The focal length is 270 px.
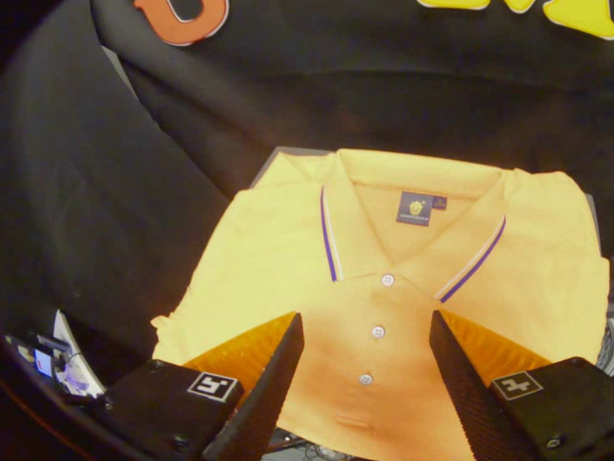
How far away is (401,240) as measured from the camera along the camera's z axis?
19.3 centimetres

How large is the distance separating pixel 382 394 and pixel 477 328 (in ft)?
0.26

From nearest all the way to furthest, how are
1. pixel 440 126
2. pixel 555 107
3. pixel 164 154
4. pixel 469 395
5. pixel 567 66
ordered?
1. pixel 469 395
2. pixel 567 66
3. pixel 555 107
4. pixel 440 126
5. pixel 164 154

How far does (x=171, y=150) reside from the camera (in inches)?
32.70

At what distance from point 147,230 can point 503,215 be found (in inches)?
38.95

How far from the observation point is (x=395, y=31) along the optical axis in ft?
1.08

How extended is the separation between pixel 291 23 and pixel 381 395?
0.63 metres

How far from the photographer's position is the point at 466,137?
52.1 cm

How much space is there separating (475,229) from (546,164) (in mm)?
598

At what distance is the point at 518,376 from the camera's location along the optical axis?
0.06 metres

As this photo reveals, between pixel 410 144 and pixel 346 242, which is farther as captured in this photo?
pixel 410 144

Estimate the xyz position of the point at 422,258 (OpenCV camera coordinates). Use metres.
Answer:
(0.081, 0.024, 0.178)

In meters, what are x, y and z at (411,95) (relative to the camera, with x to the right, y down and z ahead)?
(0.211, -0.334, 0.481)

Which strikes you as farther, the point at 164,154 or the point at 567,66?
the point at 164,154

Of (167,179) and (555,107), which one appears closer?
(555,107)

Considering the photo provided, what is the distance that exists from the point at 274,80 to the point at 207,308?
23.67 inches

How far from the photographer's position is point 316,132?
0.71m

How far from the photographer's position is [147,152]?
0.75 meters

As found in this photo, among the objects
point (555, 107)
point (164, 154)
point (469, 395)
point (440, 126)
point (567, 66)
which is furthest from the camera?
point (164, 154)

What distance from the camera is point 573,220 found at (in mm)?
147

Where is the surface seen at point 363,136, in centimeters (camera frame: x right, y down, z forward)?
(14.1, -28.7, 66.6)

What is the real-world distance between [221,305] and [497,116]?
24.89 inches

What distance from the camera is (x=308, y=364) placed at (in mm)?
165
